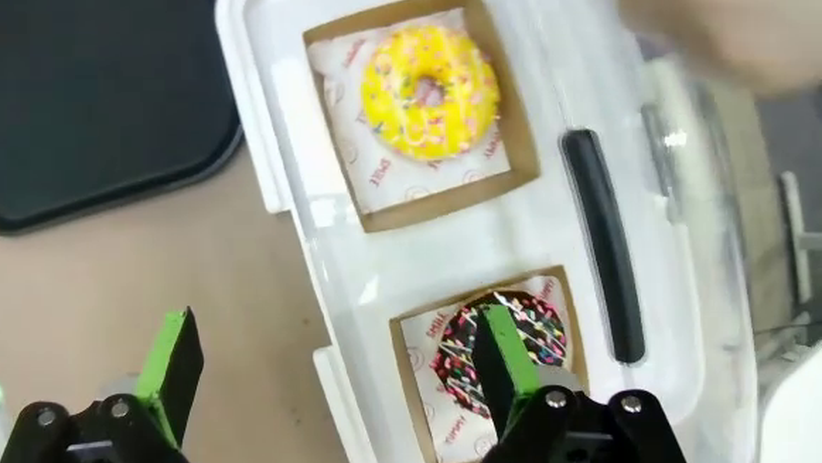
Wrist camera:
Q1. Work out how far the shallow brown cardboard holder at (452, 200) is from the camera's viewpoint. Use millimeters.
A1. It's 347 mm away.

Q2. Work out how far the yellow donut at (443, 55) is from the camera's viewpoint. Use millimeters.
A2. It's 334 mm away.

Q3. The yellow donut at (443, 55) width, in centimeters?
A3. The yellow donut at (443, 55): about 9.2 cm.

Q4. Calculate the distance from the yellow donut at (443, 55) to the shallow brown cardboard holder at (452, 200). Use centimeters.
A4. ~9.8 cm

